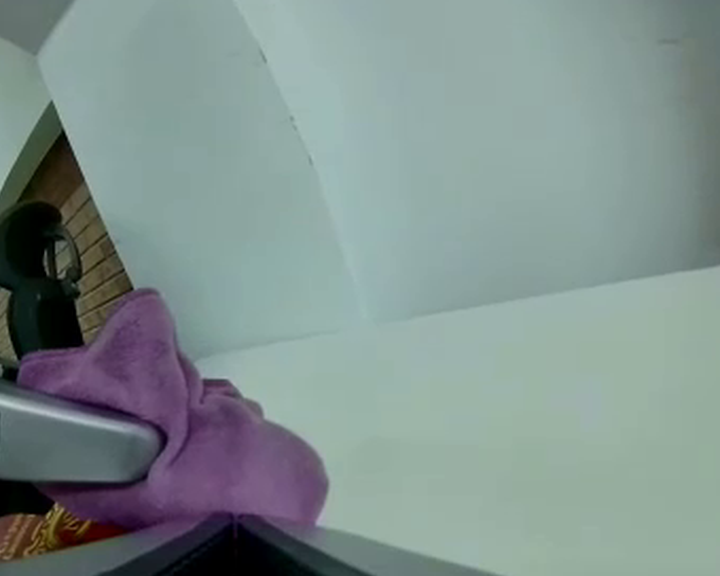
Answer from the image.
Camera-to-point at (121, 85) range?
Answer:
around 378 mm
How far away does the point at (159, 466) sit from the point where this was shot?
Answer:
around 92 mm
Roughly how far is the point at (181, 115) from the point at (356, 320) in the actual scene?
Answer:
around 372 mm
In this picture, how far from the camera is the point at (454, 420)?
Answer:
around 219 mm
